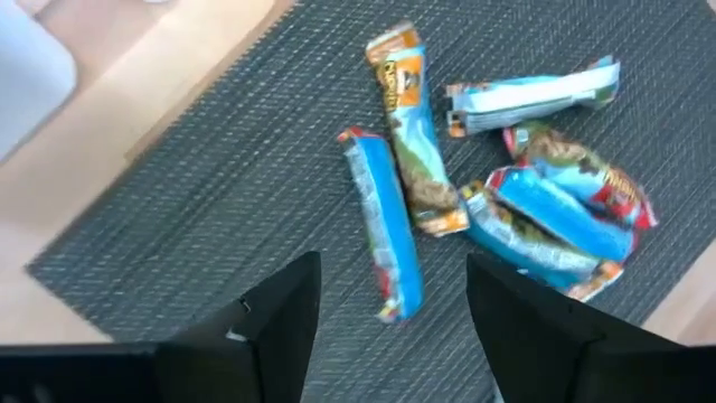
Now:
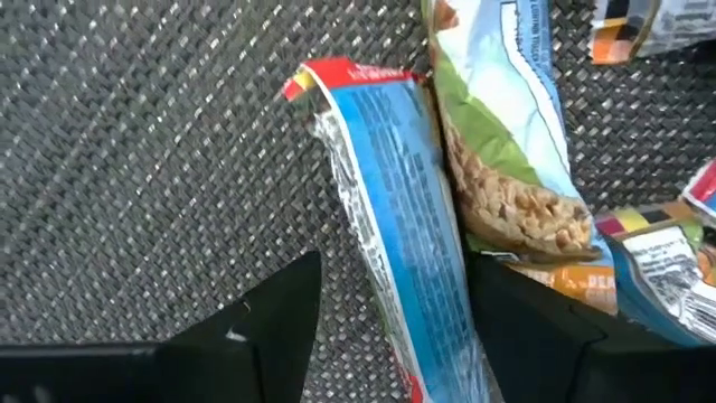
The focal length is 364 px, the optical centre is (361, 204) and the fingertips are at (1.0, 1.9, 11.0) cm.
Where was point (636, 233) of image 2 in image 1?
[469, 197]
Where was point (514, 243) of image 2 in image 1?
[430, 204]
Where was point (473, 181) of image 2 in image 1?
[412, 181]
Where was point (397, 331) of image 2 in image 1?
[381, 246]
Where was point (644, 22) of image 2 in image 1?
[465, 123]
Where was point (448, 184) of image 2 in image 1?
[401, 184]
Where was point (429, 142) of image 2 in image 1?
[391, 161]
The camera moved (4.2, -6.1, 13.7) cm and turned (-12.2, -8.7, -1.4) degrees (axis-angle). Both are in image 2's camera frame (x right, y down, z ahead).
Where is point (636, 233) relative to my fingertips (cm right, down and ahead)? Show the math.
Same point in image 1: (469, 197)
Lens distortion: small
Corrected for the turn = (469, 197) rotated by (12.2, 8.7, 1.4) degrees = (538, 119)
Shift in y = 119 - 233 = -114 px
Pixels from centre = 119 - 204 = -85 px
Depth = (focal length × move down - pixels from centre × move ahead) / shift = (364 × (-6.1) - (-85) × 13.7) / (-114) = (-2220.4 - (-1164.5)) / (-114) = -1055.9 / (-114) = 9.3 cm
Right of the camera = (x - centre x) × depth / focal length = (636 - 361) × 9.3 / 364 = 7.0 cm
Down from the camera = (y - centre y) × depth / focal length = (233 - 204) × 9.3 / 364 = 0.7 cm
Offset = (right, down, depth) - fingertips = (7.0, 0.7, 9.3) - (1.0, 1.9, 11.0) = (6.0, -1.2, -1.7) cm
Is that point where the fingertips would close? no
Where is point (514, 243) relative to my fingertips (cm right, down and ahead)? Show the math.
Same point in image 1: (430, 204)
Lens distortion: small
Corrected for the turn = (430, 204) rotated by (12.2, 8.7, 1.4) degrees = (493, 126)
Shift in y = 126 - 243 = -117 px
Pixels from centre = 126 - 204 = -78 px
Depth = (focal length × move down - pixels from centre × move ahead) / shift = (364 × (-6.1) - (-78) × 13.7) / (-117) = (-2220.4 - (-1068.6)) / (-117) = -1151.8 / (-117) = 9.8 cm
Right of the camera = (x - centre x) × depth / focal length = (514 - 361) × 9.8 / 364 = 4.1 cm
Down from the camera = (y - centre y) × depth / focal length = (243 - 204) × 9.8 / 364 = 1.1 cm
Offset = (right, down, depth) - fingertips = (4.1, 1.1, 9.8) - (1.0, 1.9, 11.0) = (3.1, -0.8, -1.2) cm
Is that point where the fingertips would close? maybe
